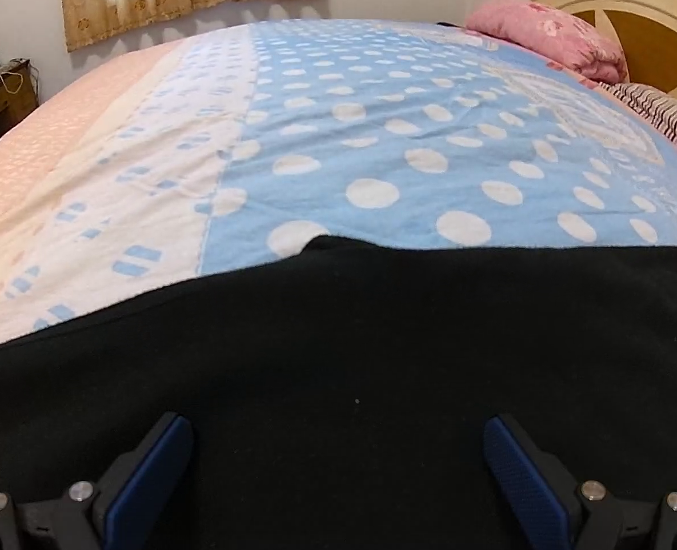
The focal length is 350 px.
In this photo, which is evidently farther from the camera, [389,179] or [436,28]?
[436,28]

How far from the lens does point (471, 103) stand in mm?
342

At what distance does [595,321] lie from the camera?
12.9 cm

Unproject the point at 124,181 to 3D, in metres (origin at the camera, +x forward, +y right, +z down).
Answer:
(0.224, -0.161, -0.076)

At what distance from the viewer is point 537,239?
0.597 ft

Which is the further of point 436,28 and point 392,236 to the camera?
point 436,28

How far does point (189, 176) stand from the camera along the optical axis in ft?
0.720

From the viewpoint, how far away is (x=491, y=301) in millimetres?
133

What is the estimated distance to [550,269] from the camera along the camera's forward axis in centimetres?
14.9

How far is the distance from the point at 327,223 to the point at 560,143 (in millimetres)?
288

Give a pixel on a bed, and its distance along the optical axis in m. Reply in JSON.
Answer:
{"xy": [404, 168], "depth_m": 0.227}

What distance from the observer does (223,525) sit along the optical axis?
0.258 feet

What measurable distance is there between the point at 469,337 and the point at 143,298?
0.131 meters

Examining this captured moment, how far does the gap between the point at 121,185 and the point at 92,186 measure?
3.6 cm

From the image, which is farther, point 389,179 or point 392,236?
point 389,179

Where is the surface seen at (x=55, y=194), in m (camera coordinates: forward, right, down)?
(0.224, -0.243, -0.079)

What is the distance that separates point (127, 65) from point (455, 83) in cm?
84.7

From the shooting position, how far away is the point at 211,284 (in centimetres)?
13.3
